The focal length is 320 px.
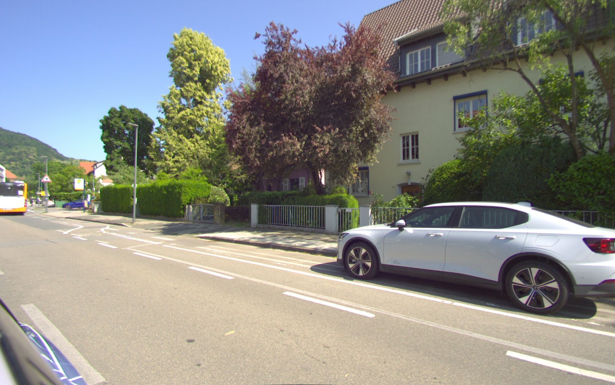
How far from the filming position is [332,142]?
1230 cm

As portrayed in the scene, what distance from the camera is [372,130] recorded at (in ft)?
44.6

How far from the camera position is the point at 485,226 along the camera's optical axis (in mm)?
4760

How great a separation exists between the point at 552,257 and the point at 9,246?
1401cm

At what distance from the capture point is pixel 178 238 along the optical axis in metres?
13.3

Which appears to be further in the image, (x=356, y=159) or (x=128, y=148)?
(x=128, y=148)

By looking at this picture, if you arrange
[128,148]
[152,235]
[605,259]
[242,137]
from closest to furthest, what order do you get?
1. [605,259]
2. [242,137]
3. [152,235]
4. [128,148]

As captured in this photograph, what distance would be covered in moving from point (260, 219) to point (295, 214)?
2.15m

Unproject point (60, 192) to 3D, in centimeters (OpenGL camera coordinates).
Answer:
(-4316, -8, -5698)

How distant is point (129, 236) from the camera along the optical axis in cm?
1369

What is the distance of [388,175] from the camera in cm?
1739

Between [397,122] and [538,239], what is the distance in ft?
44.8

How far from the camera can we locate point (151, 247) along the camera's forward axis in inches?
413

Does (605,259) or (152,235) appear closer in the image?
(605,259)

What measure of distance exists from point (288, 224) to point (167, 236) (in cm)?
536

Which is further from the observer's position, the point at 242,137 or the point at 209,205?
the point at 209,205

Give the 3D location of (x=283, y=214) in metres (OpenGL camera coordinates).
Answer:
(-0.87, -1.04, -14.82)

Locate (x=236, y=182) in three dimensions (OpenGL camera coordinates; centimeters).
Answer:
(-563, 71, -2730)

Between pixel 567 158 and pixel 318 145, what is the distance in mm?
7359

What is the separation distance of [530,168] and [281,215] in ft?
32.8

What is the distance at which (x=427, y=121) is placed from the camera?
630 inches

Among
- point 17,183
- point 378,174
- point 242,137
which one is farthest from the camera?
point 17,183

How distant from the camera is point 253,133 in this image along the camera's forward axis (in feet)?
41.9
